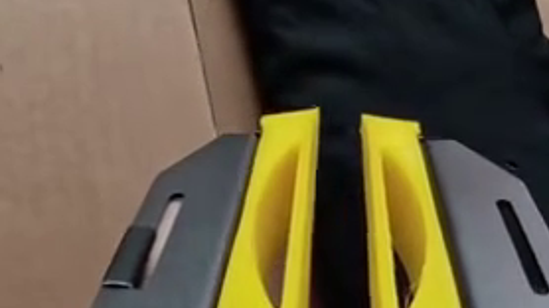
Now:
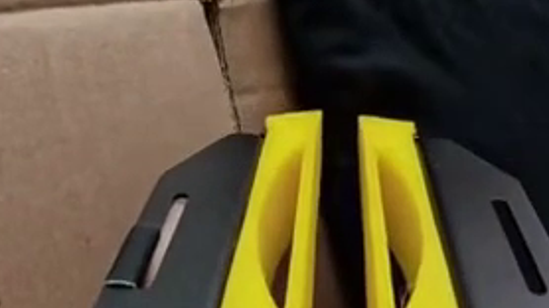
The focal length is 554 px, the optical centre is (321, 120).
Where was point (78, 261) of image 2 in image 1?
[63, 45]
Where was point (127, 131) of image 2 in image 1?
out of view
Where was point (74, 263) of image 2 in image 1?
[60, 46]
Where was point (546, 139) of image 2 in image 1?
[445, 57]
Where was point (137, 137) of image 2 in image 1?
out of view
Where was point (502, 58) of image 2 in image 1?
out of view
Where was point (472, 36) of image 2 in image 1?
out of view
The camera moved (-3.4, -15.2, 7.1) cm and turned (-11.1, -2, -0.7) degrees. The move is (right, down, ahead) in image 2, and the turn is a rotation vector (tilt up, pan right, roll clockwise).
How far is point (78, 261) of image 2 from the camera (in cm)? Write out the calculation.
Match in image 1: (63, 45)
Lens distortion: too large to triangulate
Estimated depth: about 20.3 cm
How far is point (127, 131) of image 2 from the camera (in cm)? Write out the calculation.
Match in image 1: out of view, so can't triangulate
Estimated depth: about 22.5 cm
